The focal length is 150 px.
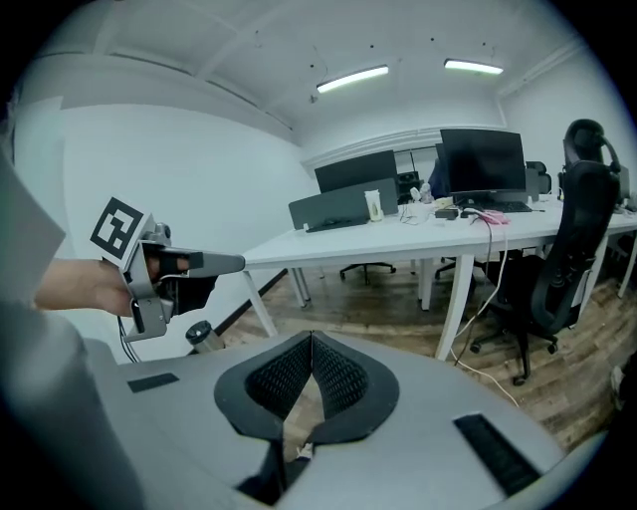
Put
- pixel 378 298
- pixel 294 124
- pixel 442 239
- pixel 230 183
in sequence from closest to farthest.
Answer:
pixel 442 239 < pixel 378 298 < pixel 230 183 < pixel 294 124

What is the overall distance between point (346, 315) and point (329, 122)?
13.384 feet

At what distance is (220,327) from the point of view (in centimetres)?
132.6

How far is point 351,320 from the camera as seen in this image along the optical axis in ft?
3.915

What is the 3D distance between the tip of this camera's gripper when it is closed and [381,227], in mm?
757

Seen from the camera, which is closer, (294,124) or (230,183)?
(230,183)

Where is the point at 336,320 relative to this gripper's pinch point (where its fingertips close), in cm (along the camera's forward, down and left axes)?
(113.0, 50.6, -18.4)

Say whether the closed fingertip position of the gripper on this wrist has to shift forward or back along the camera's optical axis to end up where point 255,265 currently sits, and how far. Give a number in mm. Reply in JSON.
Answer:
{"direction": "forward", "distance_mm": 695}

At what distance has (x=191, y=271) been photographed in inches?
5.66

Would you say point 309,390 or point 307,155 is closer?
point 309,390

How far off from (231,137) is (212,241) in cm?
146.4

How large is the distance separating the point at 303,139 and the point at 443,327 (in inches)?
175.18

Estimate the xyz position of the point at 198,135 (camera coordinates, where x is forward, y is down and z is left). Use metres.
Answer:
(1.154, -1.331, 1.311)

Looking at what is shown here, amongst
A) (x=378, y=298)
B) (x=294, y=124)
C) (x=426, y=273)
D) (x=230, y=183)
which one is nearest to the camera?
(x=426, y=273)

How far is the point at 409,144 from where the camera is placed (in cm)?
261.9

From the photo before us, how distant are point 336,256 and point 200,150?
73.39 inches

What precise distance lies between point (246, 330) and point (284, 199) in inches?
83.31

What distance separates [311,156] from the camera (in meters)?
3.365

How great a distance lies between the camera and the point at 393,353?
0.224ft

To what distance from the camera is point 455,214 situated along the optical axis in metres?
0.464

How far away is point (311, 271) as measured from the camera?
2.299 m

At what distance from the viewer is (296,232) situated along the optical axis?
1286mm

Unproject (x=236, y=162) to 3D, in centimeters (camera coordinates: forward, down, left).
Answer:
(165.6, -120.9, 104.3)

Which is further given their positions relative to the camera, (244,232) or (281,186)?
(281,186)

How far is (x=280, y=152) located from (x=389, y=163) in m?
2.455

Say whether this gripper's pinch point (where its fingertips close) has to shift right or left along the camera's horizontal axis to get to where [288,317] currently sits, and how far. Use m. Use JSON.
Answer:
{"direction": "left", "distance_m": 0.271}

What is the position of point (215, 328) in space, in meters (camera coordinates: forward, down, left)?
(1.281, 0.740, 1.024)
